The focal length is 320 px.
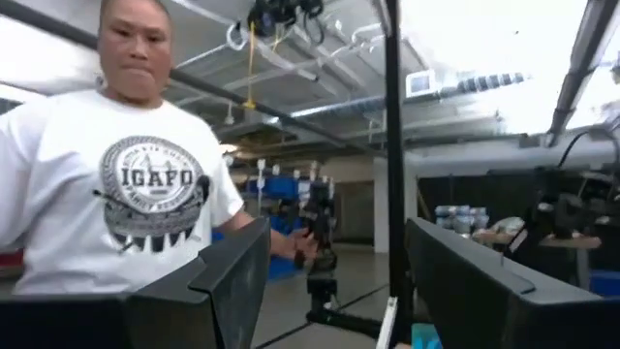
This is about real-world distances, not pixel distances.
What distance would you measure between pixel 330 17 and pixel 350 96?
188.2 centimetres

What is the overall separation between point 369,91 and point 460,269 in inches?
192.33

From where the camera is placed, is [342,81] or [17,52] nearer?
[17,52]

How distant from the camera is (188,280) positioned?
0.203ft

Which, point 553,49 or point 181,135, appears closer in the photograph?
point 181,135

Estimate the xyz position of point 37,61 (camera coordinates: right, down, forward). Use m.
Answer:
(-2.888, -1.209, 3.265)

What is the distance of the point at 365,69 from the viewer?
162.67 inches

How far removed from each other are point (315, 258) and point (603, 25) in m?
2.41

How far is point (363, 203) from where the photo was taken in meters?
5.56

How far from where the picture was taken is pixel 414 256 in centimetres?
9.8

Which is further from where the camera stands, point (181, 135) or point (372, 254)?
point (372, 254)

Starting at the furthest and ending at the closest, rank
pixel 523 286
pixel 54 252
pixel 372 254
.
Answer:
pixel 372 254, pixel 54 252, pixel 523 286

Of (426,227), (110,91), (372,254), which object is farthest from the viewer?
(372,254)

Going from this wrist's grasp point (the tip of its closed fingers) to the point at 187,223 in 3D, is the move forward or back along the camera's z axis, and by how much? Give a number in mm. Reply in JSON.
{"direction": "forward", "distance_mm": 518}

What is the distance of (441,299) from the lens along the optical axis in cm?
8.3

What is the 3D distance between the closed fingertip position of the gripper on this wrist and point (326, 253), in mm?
845

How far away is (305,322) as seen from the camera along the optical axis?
3.25 meters

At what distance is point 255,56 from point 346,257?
3585mm

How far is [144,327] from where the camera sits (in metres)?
0.04

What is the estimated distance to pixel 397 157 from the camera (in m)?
0.82

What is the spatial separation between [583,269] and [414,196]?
3.26m

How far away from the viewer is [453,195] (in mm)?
4676

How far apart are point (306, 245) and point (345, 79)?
12.483ft

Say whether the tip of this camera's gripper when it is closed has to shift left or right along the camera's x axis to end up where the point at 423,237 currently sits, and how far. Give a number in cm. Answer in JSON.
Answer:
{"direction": "right", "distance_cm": 2.2}

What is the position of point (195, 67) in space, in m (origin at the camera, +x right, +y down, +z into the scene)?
(-1.346, -1.261, 3.607)

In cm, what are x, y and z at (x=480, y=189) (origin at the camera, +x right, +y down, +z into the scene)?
(242.0, 18.6, 444.8)

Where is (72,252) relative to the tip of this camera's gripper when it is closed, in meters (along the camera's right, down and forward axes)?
(-0.400, 0.105, 0.396)
